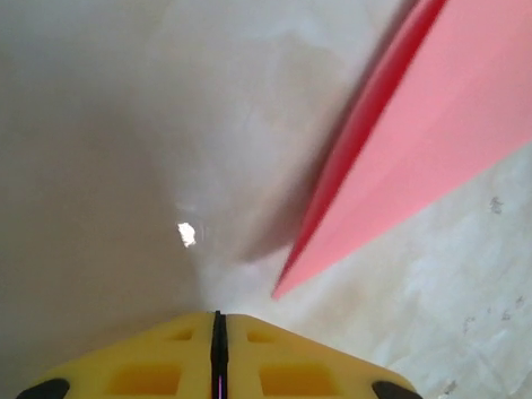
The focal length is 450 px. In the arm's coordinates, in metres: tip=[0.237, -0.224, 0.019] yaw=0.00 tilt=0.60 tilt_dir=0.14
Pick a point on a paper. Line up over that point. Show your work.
Paper: pixel (481, 69)
Going straight down, the gripper lands at: (206, 319)
Gap right in the image: about 0.088 m
Gap up in the image: about 0.048 m
Image right, in the arm's axes = (cos(yaw), sin(yaw)) = (cos(0.00), sin(0.00)) = (1.000, 0.000)
Image up, in the arm's axes = (-sin(yaw), cos(yaw)) = (0.000, 1.000)
Move = gap right * image right + gap up * image up = 0.088 * (1.000, 0.000) + 0.048 * (0.000, 1.000) = (0.088, 0.048) m
Target = tip + move = (0.237, -0.224) + (0.088, 0.048) = (0.325, -0.176) m
Distance to move = sqrt(0.088^2 + 0.048^2) = 0.100 m
Lined up before moving (within 0.02 m)? 0.100 >= 0.02, so no
